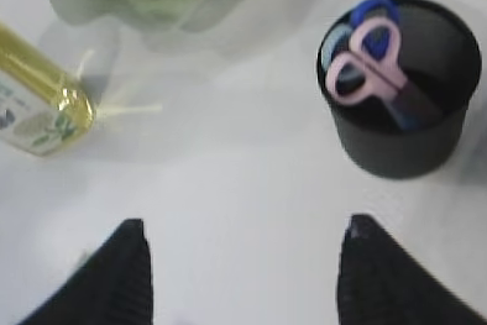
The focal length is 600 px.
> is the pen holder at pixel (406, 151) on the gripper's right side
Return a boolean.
True
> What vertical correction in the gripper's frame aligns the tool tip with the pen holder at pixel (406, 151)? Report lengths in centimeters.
Down by 8.5 centimeters.
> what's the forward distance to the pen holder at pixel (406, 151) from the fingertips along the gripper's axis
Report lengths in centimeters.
Approximately 18.8 centimeters.
